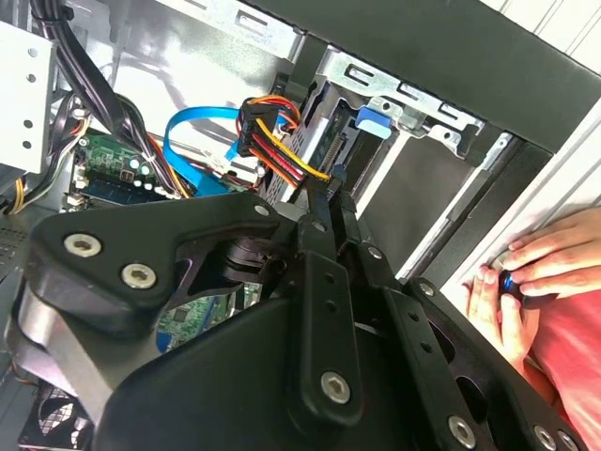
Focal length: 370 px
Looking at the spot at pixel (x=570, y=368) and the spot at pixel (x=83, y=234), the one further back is the spot at pixel (x=570, y=368).
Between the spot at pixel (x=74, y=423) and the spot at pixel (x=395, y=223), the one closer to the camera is the spot at pixel (x=395, y=223).
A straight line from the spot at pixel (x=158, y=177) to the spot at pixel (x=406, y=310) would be 9 inches long.
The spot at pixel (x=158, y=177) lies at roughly 11 inches from the camera.
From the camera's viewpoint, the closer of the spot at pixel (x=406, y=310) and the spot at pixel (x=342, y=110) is the spot at pixel (x=406, y=310).
